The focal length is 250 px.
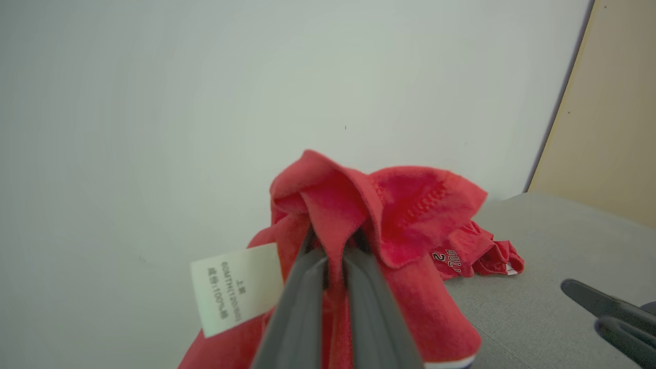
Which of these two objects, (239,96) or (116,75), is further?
(239,96)

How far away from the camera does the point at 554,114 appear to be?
1.327 metres

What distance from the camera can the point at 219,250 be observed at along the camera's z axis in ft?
1.631

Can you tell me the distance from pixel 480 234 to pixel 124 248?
0.670 m

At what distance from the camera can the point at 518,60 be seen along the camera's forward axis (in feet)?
2.950

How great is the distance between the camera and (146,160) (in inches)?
14.79

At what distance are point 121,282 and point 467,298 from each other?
618 mm

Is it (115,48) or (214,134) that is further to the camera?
(214,134)

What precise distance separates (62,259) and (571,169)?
1835 mm

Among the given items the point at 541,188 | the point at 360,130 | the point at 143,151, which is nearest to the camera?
the point at 143,151

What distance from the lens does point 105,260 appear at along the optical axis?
15.20 inches

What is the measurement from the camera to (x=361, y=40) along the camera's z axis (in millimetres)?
514

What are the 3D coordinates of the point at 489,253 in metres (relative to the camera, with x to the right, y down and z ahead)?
(0.315, 0.116, 0.481)

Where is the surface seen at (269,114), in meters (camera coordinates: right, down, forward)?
(-0.109, -0.149, 0.462)

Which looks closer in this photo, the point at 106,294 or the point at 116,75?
the point at 116,75

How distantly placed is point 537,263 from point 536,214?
0.317 meters

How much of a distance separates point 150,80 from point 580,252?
93.5cm

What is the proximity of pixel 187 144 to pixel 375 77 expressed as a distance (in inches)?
16.59

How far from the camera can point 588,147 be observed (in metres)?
1.128

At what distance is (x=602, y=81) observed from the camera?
105.3 centimetres

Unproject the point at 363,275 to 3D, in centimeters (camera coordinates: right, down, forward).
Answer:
(1.1, 2.5, 7.6)

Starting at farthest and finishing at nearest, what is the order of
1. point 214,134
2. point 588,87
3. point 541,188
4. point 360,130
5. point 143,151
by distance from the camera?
point 541,188, point 588,87, point 360,130, point 214,134, point 143,151

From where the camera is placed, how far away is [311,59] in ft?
1.549
